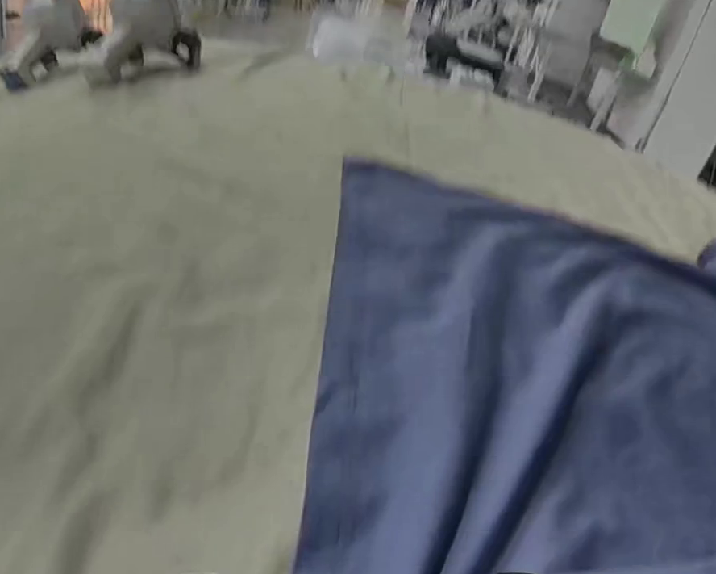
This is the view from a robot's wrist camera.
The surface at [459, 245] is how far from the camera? 35.1 cm
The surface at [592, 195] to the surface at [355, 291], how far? 46.8 cm
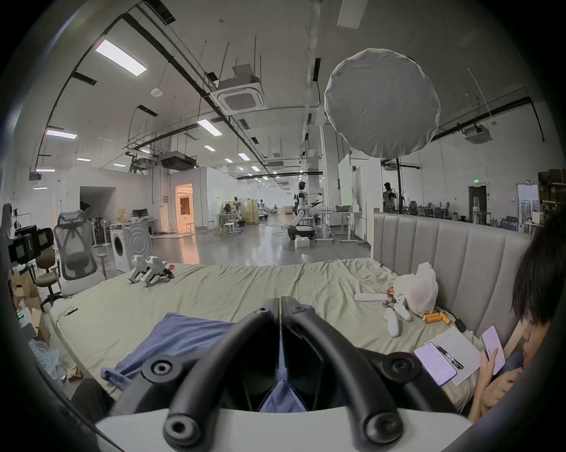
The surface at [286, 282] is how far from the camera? 91.1 cm
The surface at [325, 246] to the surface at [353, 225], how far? 137.8 cm
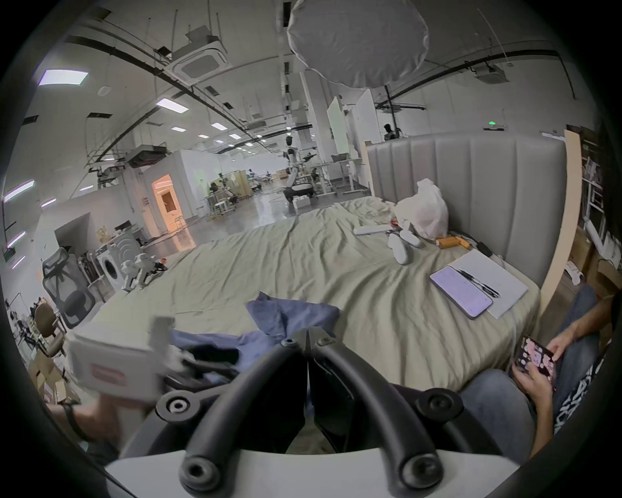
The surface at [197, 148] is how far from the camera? 599.1 cm
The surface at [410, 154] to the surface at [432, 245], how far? 42.3 cm
